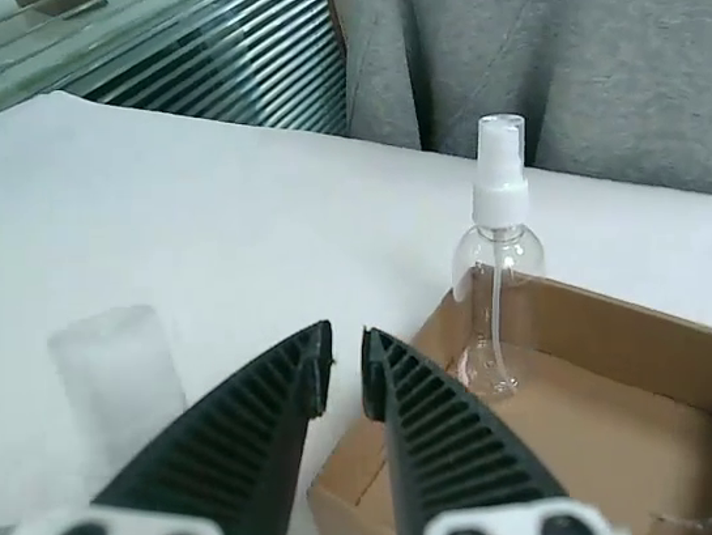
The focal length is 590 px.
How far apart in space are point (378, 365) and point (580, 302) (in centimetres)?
18.7

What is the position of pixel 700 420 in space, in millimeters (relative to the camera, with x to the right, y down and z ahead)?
(164, 73, 277)

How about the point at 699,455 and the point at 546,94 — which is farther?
the point at 546,94

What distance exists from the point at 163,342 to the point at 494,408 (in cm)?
20.5

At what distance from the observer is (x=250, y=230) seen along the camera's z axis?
0.446 m

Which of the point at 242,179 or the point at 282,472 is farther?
the point at 242,179

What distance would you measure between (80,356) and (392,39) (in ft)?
1.052

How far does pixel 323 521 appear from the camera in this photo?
0.789ft

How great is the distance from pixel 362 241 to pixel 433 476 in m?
0.331

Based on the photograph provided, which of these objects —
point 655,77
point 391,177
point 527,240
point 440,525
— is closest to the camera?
point 440,525

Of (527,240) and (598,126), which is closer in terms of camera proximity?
(527,240)

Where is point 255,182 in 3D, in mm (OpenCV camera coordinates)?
(-85, -71, 498)

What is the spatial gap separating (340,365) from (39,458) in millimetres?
166

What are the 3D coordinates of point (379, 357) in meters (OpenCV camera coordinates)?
(0.005, 0.019, 0.124)

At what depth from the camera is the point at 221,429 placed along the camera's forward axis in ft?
0.322

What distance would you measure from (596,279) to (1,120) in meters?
0.641

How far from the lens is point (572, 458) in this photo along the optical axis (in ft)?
0.904

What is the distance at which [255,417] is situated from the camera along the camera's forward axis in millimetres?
102

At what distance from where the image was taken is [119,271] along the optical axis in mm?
431

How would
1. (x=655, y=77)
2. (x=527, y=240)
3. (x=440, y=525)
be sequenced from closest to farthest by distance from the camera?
1. (x=440, y=525)
2. (x=527, y=240)
3. (x=655, y=77)

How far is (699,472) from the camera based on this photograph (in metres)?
0.261

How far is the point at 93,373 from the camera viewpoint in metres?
0.360

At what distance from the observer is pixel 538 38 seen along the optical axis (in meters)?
0.394
